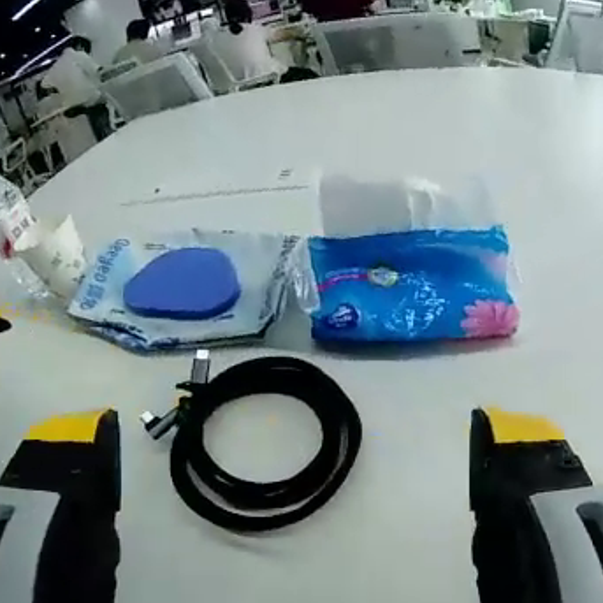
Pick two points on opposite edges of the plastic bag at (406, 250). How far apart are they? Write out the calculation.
True size ≈ 10.0 cm
Edge pixels: (406, 180), (406, 340)
Size in pixels = 340 - 180 = 160 px
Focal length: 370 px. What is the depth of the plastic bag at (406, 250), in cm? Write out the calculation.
Depth = focal length * true size / size in pixels = 370 * 10.0 / 160 = 23.1 cm
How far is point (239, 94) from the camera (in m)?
1.00
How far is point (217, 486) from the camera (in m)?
0.18
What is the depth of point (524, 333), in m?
0.21
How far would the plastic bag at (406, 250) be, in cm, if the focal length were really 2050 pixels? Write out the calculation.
Depth = focal length * true size / size in pixels = 2050 * 10.0 / 160 = 128.1 cm
